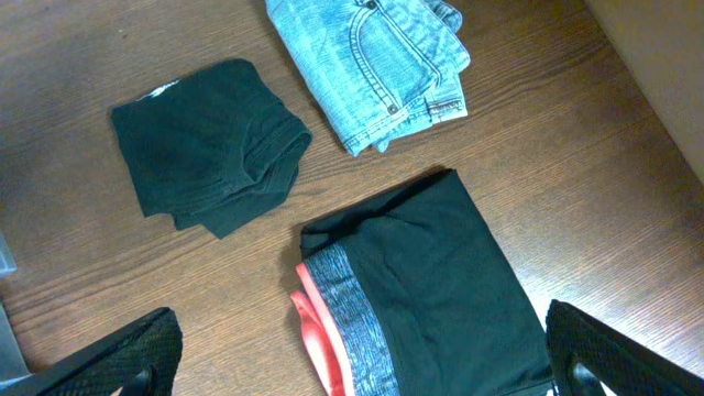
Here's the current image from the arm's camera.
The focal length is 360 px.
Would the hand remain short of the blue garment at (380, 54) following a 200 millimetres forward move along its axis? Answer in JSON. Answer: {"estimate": true}
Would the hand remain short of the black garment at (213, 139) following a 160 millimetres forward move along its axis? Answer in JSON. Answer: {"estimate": true}
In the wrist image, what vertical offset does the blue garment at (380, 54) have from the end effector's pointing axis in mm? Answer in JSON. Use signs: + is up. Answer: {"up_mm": 53}
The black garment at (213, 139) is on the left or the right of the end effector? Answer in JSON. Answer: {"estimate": "left"}
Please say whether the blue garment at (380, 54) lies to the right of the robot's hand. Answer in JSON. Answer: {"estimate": true}
